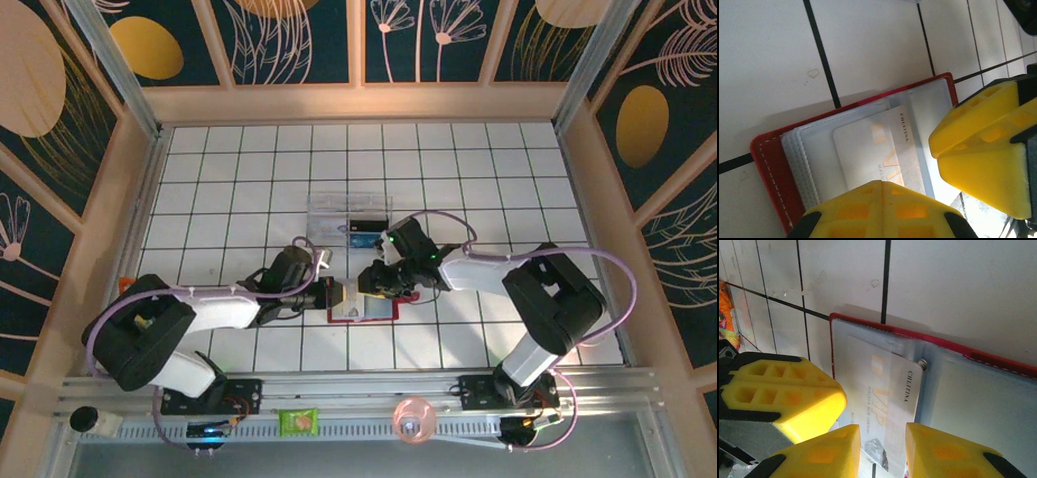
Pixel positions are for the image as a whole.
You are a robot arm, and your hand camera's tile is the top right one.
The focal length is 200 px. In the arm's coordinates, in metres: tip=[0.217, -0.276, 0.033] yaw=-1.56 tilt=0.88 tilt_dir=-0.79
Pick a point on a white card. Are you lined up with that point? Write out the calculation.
White card: pixel (882, 149)
Spot straight below the gripper: (851, 183)
Offset right in the image ≈ 0.011 m
Offset up in the image ≈ 0.019 m
Image right, in the arm's axes = (cos(yaw), sin(yaw)) = (cos(-1.56), sin(-1.56)) = (0.011, -1.000)
Image up, in the arm's axes = (-sin(yaw), cos(yaw)) = (1.000, 0.011)
Move = offset right × image right + offset up × image up = 0.011 × (0.011, -1.000) + 0.019 × (1.000, 0.011) = (0.019, -0.011) m
Goal = tip + move = (0.217, -0.276) + (0.019, -0.011) = (0.236, -0.287) m
Distance to move = √(0.019² + (-0.011)²) = 0.022 m
Lined up (within 0.02 m)? 0.022 ≥ 0.02, so no
